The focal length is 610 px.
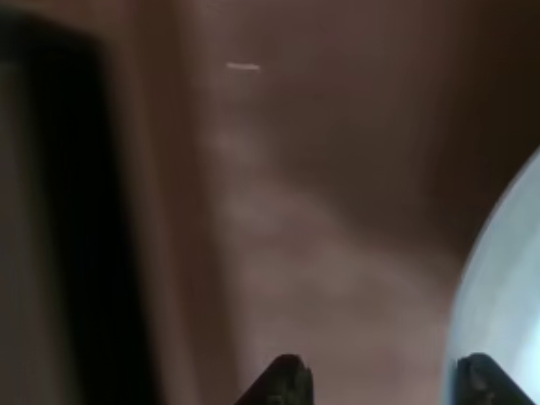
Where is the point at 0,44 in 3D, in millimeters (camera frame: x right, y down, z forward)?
(-77, -47, 191)

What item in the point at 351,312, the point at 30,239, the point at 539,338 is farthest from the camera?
the point at 30,239

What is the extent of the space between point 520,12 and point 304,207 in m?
0.07

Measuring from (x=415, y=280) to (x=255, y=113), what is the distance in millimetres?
58

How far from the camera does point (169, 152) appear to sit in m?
0.16

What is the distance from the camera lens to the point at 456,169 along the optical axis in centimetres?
13.3

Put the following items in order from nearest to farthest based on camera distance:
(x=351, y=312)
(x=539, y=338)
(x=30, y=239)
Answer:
(x=539, y=338)
(x=351, y=312)
(x=30, y=239)

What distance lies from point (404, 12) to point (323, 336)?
0.08 metres

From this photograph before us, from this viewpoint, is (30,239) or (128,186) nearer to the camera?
(128,186)

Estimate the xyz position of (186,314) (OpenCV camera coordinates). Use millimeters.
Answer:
(-21, 29, 167)

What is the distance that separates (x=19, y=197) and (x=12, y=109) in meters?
0.03

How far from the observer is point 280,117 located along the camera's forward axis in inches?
6.06

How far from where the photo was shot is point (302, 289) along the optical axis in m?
0.16

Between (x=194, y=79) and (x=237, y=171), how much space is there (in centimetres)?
2.7

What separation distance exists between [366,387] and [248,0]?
0.331 feet

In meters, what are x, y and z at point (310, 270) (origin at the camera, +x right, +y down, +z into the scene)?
(0.011, 0.017, 0.155)

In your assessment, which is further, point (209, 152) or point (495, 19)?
point (209, 152)

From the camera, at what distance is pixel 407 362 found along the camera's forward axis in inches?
5.68

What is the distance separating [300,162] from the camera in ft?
0.50

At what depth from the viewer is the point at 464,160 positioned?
13.2 centimetres

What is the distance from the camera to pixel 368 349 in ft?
0.49

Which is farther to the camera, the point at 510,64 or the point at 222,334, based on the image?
the point at 222,334

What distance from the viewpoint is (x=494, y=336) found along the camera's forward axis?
4.82 inches
